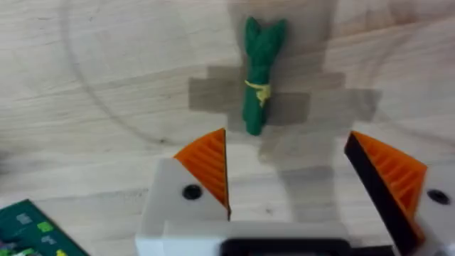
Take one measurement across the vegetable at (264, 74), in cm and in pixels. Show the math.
Physical span: about 9.2 cm
Opposite edges: (263, 126), (265, 26)
Span in pixels = sqrt((265 - 263)^2 + (126 - 26)^2) = 100 px
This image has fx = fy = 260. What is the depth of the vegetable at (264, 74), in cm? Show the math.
Distance = focal length * physical span / span in pixels = 260 * 9.2 / 100 = 23.9 cm
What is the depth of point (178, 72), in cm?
24.9
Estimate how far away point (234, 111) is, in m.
0.27
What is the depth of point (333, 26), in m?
0.22
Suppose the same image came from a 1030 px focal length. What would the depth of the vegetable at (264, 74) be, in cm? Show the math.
Distance = focal length * physical span / span in pixels = 1030 * 9.2 / 100 = 94.8 cm
